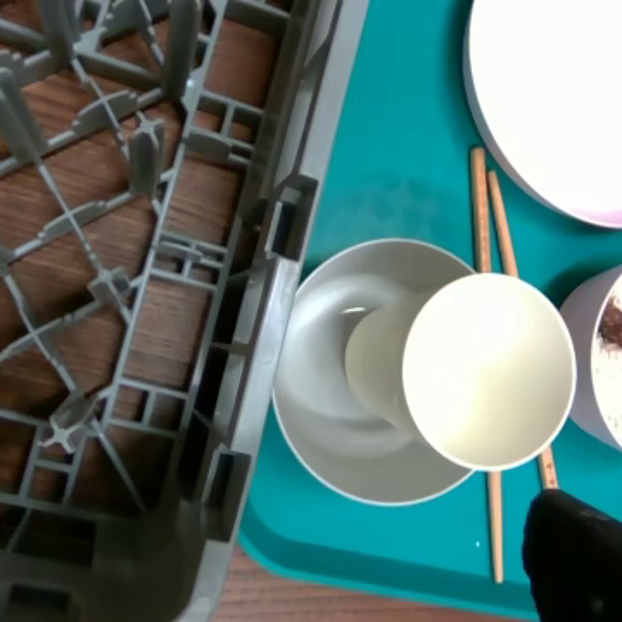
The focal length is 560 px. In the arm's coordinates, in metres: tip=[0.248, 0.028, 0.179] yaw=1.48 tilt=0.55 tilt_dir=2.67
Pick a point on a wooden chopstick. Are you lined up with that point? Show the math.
Wooden chopstick: at (552, 467)
Going straight down, the gripper lands at: (175, 401)
Error right in the image ≈ 0.213 m
Error up in the image ≈ -0.041 m
Image right, in the arm's axes = (cos(yaw), sin(yaw)) = (cos(1.48), sin(1.48)) = (0.091, 0.996)
Image up, in the arm's axes = (-sin(yaw), cos(yaw)) = (-0.996, 0.091)
Move = error right · image right + error up · image up = 0.213 · (0.091, 0.996) + (-0.041) · (-0.996, 0.091) = (0.060, 0.208) m
New position = tip + move = (0.248, 0.028) + (0.060, 0.208) = (0.308, 0.236) m
Distance to move = √(0.060² + 0.208²) = 0.216 m
Lined up (within 0.02 m)? 0.216 ≥ 0.02, so no
